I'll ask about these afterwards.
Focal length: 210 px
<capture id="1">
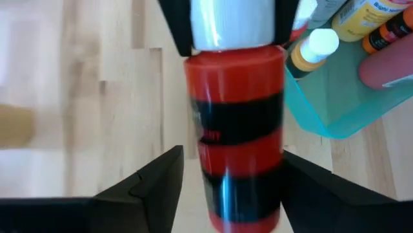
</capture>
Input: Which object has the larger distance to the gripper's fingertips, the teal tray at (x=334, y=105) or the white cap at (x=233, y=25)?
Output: teal tray
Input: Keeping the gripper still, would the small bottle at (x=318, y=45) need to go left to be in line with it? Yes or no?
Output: yes
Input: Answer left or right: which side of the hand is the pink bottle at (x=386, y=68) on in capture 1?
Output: right
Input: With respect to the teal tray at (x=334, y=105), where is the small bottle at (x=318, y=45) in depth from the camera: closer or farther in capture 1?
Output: closer
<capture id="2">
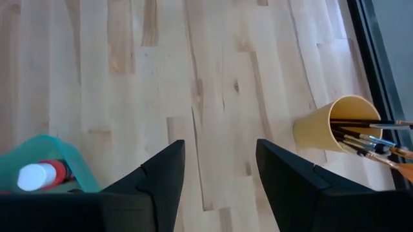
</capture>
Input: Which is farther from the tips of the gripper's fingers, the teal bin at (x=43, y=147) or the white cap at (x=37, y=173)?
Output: teal bin
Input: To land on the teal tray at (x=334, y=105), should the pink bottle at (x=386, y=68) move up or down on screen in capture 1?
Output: down
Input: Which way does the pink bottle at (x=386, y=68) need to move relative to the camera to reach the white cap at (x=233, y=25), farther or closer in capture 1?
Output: closer
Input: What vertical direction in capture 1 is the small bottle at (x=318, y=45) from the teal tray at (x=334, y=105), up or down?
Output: up
